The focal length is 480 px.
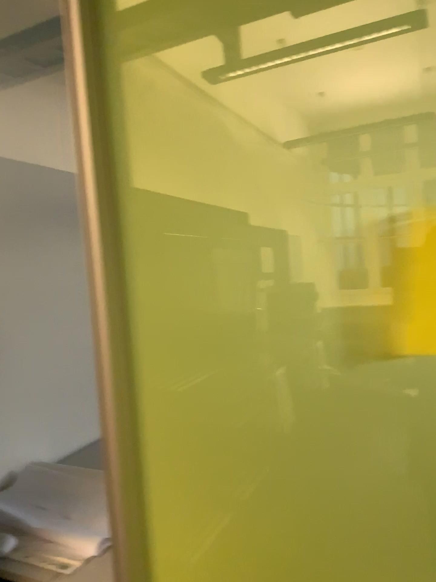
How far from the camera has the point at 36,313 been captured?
209cm

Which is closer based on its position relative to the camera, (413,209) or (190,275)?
(413,209)

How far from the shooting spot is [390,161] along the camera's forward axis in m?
0.77

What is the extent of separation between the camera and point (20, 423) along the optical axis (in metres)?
2.01

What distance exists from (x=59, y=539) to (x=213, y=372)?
0.99 metres

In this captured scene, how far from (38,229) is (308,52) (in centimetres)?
166

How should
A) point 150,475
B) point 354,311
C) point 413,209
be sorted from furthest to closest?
point 150,475, point 354,311, point 413,209

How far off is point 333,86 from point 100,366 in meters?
0.70

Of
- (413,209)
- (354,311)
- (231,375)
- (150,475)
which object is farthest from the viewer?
(150,475)

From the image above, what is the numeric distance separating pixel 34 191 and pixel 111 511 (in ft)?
5.13

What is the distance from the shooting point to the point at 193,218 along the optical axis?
3.06 feet

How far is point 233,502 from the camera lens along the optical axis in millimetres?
915

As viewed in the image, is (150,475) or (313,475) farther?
(150,475)

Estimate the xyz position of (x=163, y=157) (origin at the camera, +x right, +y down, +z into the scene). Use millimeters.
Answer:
(-106, -252, 952)

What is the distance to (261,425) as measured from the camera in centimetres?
89

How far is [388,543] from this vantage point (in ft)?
2.64

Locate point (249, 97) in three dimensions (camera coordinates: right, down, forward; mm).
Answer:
(59, -335, 866)

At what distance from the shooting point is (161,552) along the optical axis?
1.00 m

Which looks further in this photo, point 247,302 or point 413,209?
point 247,302

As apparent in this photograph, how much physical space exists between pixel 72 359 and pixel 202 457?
1.44 metres

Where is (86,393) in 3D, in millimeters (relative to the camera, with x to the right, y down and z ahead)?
(-607, 504, 2240)

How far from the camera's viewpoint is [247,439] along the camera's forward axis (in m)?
0.90

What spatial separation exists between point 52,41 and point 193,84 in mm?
1552
